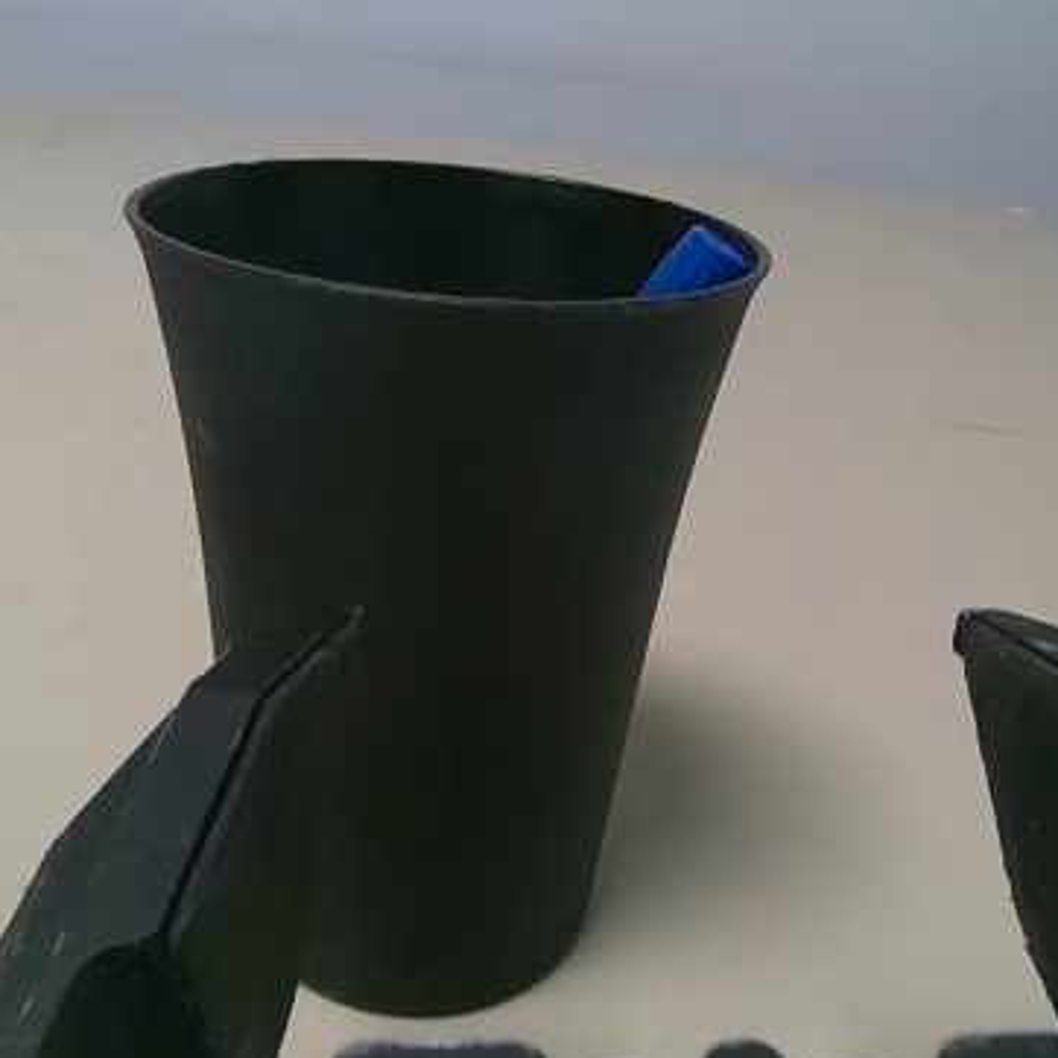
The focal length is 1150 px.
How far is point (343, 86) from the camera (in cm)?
127.3
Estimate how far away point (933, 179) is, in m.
1.323
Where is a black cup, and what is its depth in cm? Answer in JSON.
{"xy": [442, 410], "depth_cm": 12.2}
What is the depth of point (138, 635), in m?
0.261
